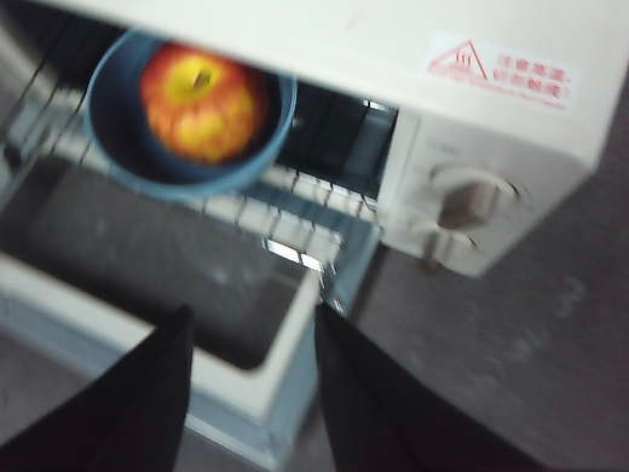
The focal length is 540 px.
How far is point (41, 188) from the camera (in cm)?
44.1
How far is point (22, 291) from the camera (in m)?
0.41
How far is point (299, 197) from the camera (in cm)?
36.8
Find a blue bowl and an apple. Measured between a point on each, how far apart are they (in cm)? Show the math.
Blue bowl: at (143, 163), depth ≈ 31.2 cm
Apple: at (206, 102), depth ≈ 27.8 cm
Gap across the image ≈ 4.9 cm
Depth gap = 31.2 − 27.8 = 3.4 cm
Distance = √(gap across the image² + depth gap²) = √(4.9² + 3.4²) = 6.0 cm
